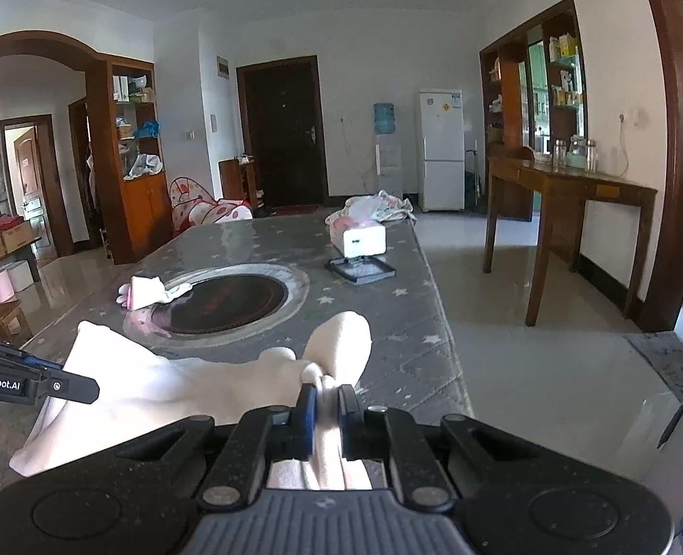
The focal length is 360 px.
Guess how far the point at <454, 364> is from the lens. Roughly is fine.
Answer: 37 centimetres or so.
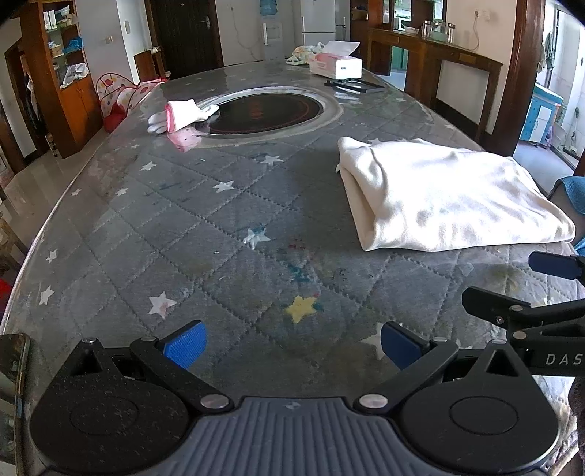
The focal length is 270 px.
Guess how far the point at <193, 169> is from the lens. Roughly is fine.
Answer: 31 centimetres or so.
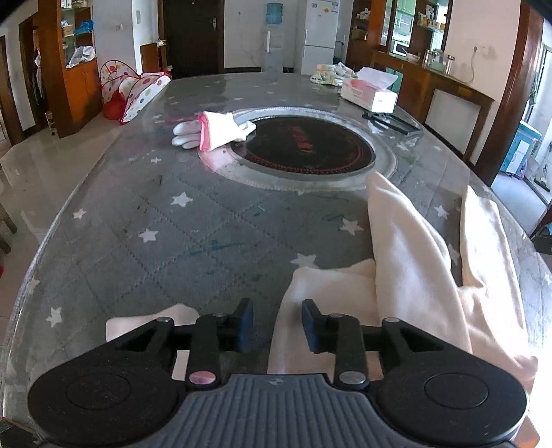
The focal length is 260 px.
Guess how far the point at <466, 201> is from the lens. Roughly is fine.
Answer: 29 centimetres or so.
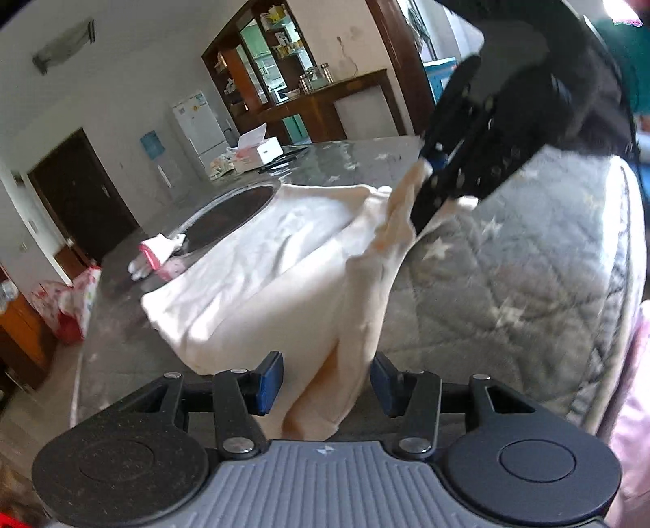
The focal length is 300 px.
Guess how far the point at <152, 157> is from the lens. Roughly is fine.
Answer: 350 centimetres or so.
